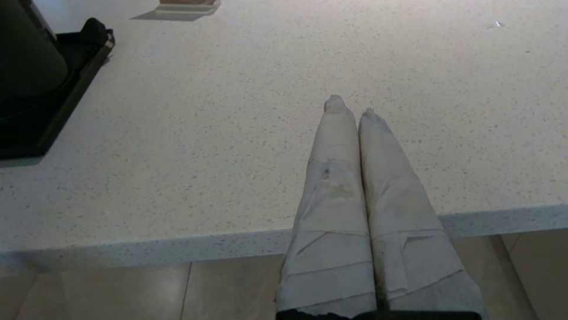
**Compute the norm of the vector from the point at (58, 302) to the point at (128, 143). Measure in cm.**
Roughly 111.4 cm.

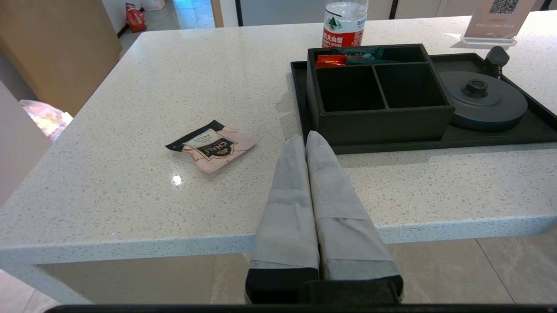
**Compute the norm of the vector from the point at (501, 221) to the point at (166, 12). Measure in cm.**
Roughly 387.2 cm.

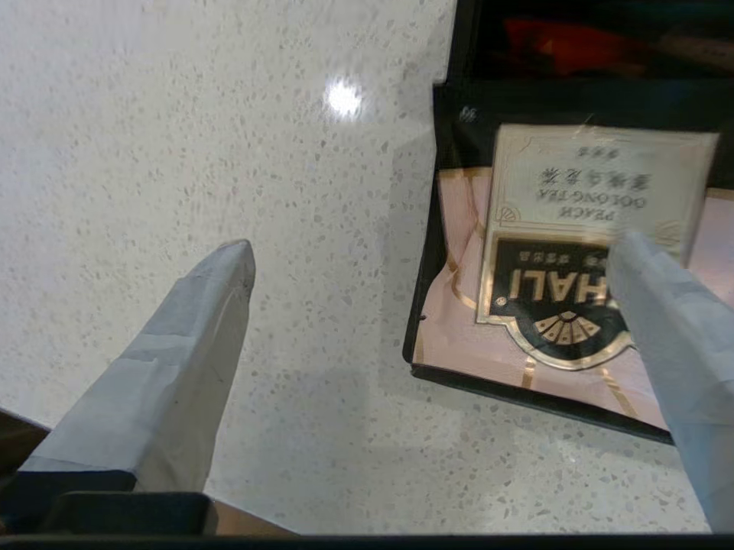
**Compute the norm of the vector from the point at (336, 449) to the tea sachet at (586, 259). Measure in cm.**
Roughly 16.3 cm.

